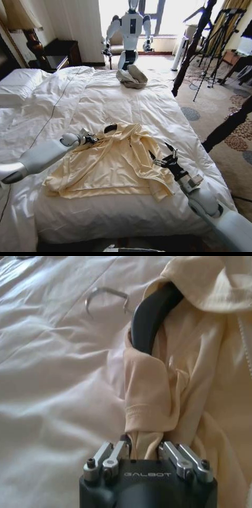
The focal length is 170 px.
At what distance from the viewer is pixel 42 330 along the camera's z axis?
1.297 ft

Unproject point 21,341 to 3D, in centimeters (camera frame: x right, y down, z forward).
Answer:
(-23.2, -6.8, 38.9)

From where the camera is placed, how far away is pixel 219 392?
0.651 ft

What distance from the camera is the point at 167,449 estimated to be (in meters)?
0.154

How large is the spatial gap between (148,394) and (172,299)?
0.464 ft

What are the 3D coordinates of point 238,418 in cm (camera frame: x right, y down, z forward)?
(12.6, 3.1, 18.5)

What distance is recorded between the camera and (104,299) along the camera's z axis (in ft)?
1.279

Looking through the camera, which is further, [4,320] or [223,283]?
[4,320]

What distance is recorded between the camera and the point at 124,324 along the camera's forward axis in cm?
33.4

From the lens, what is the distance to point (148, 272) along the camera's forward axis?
0.388 m

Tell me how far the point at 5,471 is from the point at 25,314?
1.154 feet

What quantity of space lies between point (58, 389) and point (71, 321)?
15.3 cm

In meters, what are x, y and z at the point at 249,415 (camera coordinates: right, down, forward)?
(0.136, 0.028, 0.181)

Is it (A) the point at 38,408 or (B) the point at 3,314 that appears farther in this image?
(B) the point at 3,314

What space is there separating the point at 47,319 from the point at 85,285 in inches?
4.70

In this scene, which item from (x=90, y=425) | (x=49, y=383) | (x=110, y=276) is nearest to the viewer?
(x=90, y=425)

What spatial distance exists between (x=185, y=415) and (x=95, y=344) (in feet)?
0.680

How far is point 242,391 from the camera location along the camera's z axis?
0.192 meters

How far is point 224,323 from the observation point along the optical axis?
230 mm

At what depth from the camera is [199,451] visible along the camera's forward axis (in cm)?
17.5

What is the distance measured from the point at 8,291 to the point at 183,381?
2.301 feet

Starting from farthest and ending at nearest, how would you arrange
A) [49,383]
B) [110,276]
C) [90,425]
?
[110,276]
[49,383]
[90,425]

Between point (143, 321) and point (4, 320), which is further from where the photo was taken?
point (4, 320)
